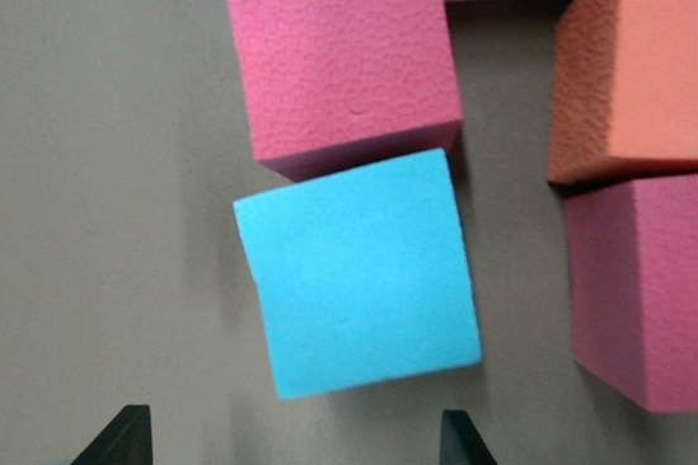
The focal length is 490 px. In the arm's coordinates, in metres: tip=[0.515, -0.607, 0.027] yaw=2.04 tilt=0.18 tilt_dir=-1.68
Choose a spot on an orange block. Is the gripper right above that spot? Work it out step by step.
Orange block: pixel (642, 85)
Going straight down, the gripper lands at: (316, 402)
Offset right in the picture ≈ 0.098 m
Offset up in the picture ≈ 0.102 m
Picture right, in the arm's axes = (cos(yaw), sin(yaw)) = (cos(2.04), sin(2.04)) = (-0.452, 0.892)
Picture up, in the arm's axes = (-sin(yaw), cos(yaw)) = (-0.892, -0.452)
Move = offset right · picture right + offset up · picture up = 0.098 · (-0.452, 0.892) + 0.102 · (-0.892, -0.452) = (-0.135, 0.041) m
Target = tip + move = (0.515, -0.607) + (-0.135, 0.041) = (0.380, -0.566) m
Length of the move = √((-0.135)² + 0.041²) = 0.141 m
Lined up (within 0.02 m)? 0.141 ≥ 0.02, so no
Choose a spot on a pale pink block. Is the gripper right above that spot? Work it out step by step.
Pale pink block: pixel (647, 240)
Going straight down, the gripper lands at: (316, 402)
Offset right in the picture ≈ 0.099 m
Offset up in the picture ≈ 0.062 m
Picture right, in the arm's axes = (cos(yaw), sin(yaw)) = (cos(2.04), sin(2.04)) = (-0.452, 0.892)
Picture up, in the arm's axes = (-sin(yaw), cos(yaw)) = (-0.892, -0.452)
Move = offset right · picture right + offset up · picture up = 0.099 · (-0.452, 0.892) + 0.062 · (-0.892, -0.452) = (-0.100, 0.060) m
Target = tip + move = (0.515, -0.607) + (-0.100, 0.060) = (0.415, -0.547) m
Length of the move = √((-0.100)² + 0.060²) = 0.117 m
Lined up (within 0.02 m)? 0.117 ≥ 0.02, so no
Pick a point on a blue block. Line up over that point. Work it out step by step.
Blue block: pixel (356, 253)
Going straight down, the gripper lands at: (316, 402)
Offset right in the picture ≈ 0.023 m
Offset up in the picture ≈ 0.060 m
Picture right, in the arm's axes = (cos(yaw), sin(yaw)) = (cos(2.04), sin(2.04)) = (-0.452, 0.892)
Picture up, in the arm's axes = (-sin(yaw), cos(yaw)) = (-0.892, -0.452)
Move = offset right · picture right + offset up · picture up = 0.023 · (-0.452, 0.892) + 0.060 · (-0.892, -0.452) = (-0.064, -0.007) m
Target = tip + move = (0.515, -0.607) + (-0.064, -0.007) = (0.451, -0.614) m
Length of the move = √((-0.064)² + (-0.007)²) = 0.064 m
Lined up before the move (within 0.02 m)? 0.064 ≥ 0.02, so no
